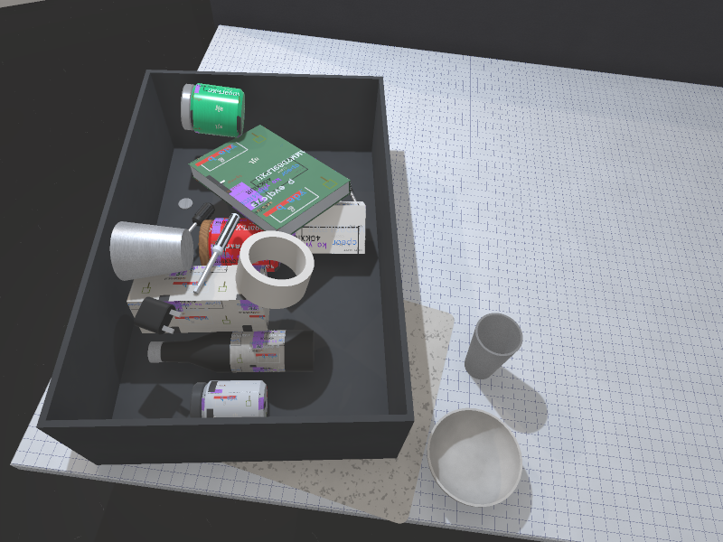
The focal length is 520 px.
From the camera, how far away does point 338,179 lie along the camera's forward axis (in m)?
0.807

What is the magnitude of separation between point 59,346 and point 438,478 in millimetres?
1275

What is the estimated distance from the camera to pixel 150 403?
2.385 feet

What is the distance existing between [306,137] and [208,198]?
0.725ft

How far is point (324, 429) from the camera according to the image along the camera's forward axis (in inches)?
22.90

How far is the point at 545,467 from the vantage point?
71.4 cm

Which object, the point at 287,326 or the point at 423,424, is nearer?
the point at 423,424

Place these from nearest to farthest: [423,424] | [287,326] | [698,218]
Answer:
[423,424] → [287,326] → [698,218]

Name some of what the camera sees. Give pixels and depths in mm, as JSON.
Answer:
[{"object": "bottle", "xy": [241, 351], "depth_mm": 717}, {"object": "jar", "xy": [229, 399], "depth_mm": 675}, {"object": "bowl", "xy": [474, 457], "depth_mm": 712}, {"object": "box", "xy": [336, 229], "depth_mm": 824}]

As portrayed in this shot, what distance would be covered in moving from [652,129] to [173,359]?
1072 mm

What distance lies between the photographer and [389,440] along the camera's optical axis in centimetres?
63.0

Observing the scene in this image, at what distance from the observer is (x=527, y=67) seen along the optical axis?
1.216 meters

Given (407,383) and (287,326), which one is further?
(287,326)

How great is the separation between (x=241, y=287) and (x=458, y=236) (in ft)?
1.392

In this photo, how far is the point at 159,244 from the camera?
659 millimetres

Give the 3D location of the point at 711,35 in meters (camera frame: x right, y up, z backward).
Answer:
(0.762, 0.512, -1.121)

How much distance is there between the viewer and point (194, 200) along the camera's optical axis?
0.933 metres

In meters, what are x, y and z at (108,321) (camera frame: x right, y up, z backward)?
(-0.344, -0.068, -0.701)
